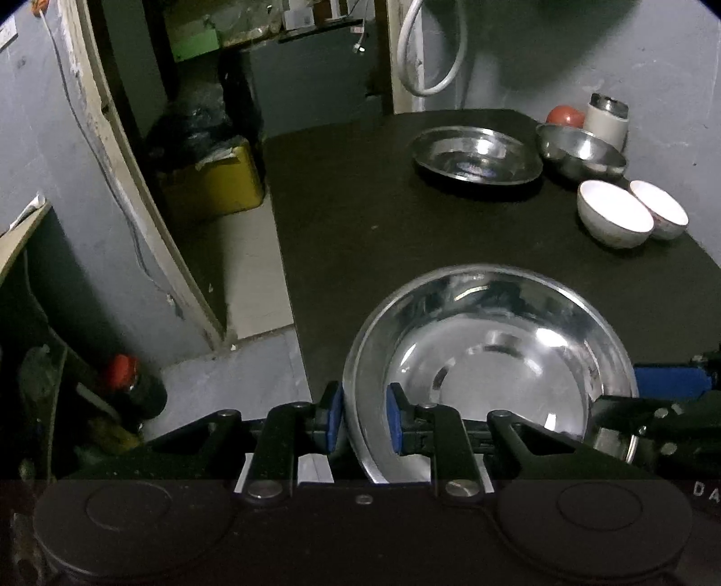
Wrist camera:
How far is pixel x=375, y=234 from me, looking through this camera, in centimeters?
29.0 cm.
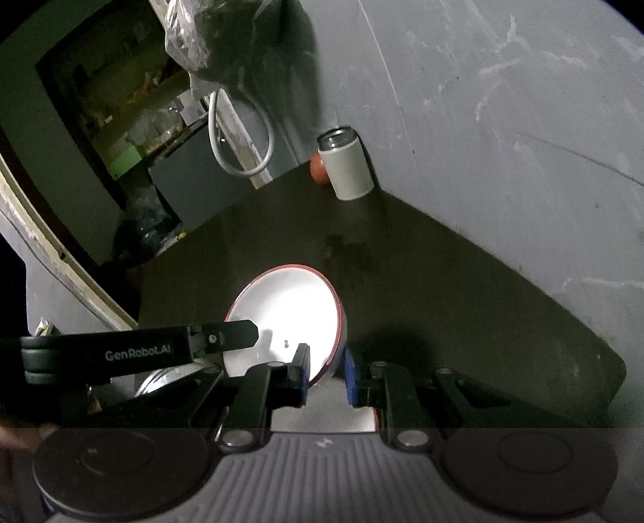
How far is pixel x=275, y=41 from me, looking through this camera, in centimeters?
41.2 cm.
